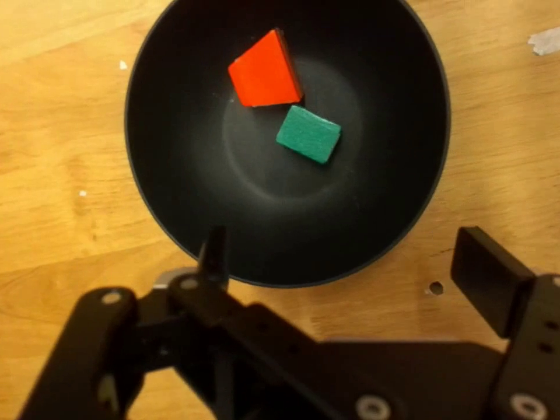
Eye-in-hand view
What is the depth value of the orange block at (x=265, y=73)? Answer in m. Approx. 0.237 m.
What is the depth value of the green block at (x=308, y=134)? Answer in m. Approx. 0.245 m.
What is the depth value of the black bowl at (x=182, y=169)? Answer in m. Approx. 0.268 m.
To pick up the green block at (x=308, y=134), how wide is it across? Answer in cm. Approx. 3.3 cm.
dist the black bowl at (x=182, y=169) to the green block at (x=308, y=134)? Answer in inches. Approx. 3.2 in.
